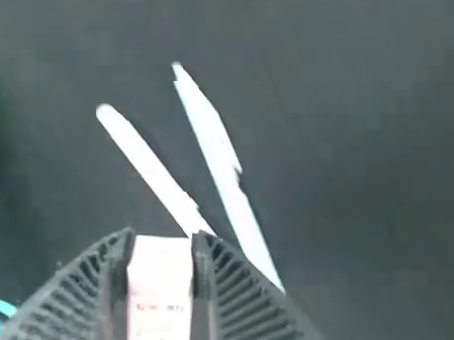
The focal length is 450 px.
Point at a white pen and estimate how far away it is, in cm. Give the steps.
Position in the image: (209, 129)
Endpoints: (216, 182), (240, 172)
Apparent size = √((240 - 216)² + (182 - 172)²) = 26 px
Physical size ≈ 1.6 cm
Depth = focal length × physical size / apparent size = 450 × 1.6 / 26 = 27.7 cm
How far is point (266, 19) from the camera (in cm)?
29.1
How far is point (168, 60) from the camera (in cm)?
28.6
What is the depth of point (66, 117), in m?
0.279
